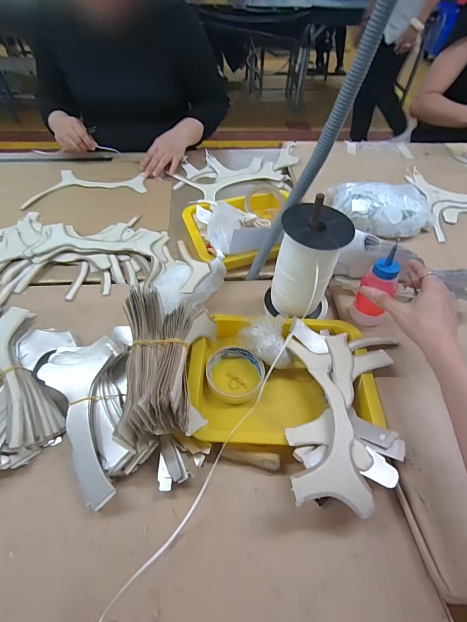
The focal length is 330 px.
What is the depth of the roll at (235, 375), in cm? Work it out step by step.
Opposite edges: (205, 375), (264, 375)
Actual span: about 8.7 cm
Apparent span = 264 - 205 = 59 px
Distance = focal length * actual span / apparent span = 330 * 8.7 / 59 = 48.7 cm
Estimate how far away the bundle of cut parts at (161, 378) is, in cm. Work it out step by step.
Opposite edges: (148, 287), (134, 450)
Actual span: about 21.6 cm
Apparent span = sqrt((148 - 134)^2 + (450 - 287)^2) = 164 px
Distance = focal length * actual span / apparent span = 330 * 21.6 / 164 = 43.5 cm
